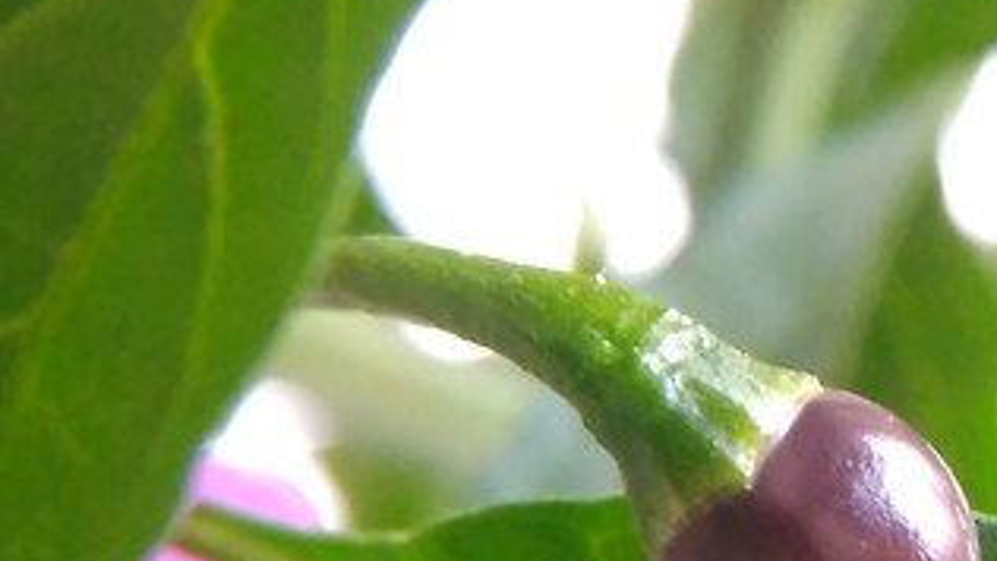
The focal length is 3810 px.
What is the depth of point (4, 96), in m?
0.089
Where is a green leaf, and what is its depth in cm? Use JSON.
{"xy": [74, 23], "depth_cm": 8.9}
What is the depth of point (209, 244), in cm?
9.0
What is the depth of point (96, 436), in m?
0.090
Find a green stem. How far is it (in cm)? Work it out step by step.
Location: (594, 364)
Edge pixels: (336, 244), (765, 452)
Size in pixels = √((765 − 336)² + (452 − 244)²) = 477 px
Actual size ≈ 1.1 cm
Depth = focal length × actual size ÷ size in pixels = 3810 × 1.1 ÷ 477 = 8.8 cm
